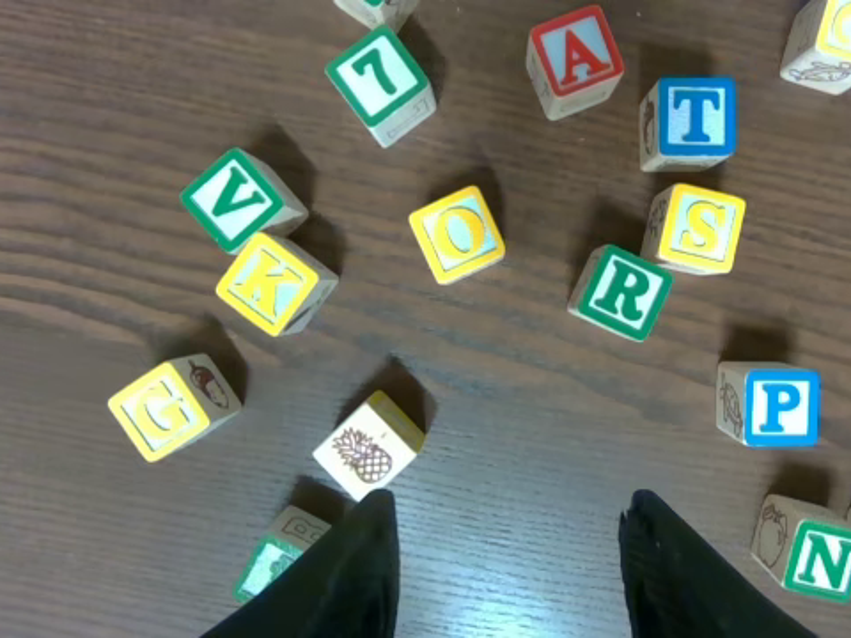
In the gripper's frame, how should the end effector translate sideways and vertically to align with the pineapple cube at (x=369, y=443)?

52 mm left / 70 mm down

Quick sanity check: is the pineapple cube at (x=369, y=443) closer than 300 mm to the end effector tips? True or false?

True

